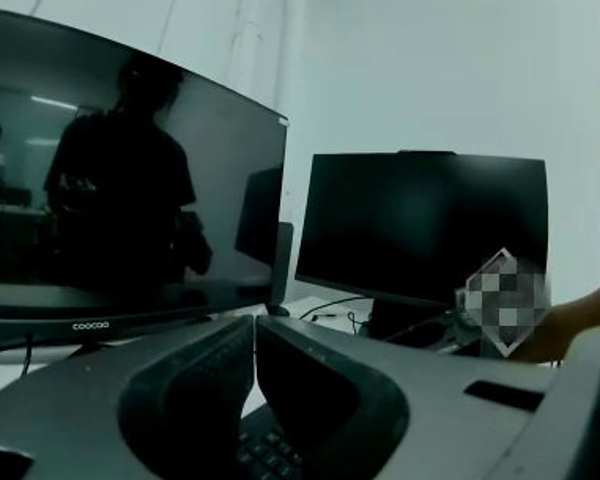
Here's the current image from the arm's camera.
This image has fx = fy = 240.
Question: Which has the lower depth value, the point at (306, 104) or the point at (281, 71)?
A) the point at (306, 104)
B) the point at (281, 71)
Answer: B

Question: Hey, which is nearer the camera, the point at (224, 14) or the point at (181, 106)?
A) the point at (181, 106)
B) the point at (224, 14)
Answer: A

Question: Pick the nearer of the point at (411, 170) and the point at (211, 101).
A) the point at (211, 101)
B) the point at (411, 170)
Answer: A

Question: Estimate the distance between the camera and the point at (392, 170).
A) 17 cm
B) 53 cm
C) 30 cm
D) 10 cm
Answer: B

